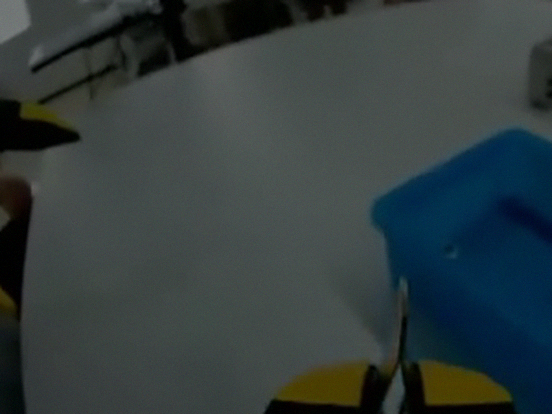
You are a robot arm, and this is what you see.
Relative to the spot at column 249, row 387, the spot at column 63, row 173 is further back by 23.8cm.
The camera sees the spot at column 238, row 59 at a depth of 60.9cm.
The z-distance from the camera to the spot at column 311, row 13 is 217.0cm.
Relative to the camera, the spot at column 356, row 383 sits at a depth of 9.2cm.
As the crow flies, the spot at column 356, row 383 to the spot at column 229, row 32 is 280.8cm.
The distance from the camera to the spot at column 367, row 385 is 9.1cm.
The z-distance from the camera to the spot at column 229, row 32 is 257.0cm.
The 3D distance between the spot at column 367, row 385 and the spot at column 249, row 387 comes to 10.9cm.
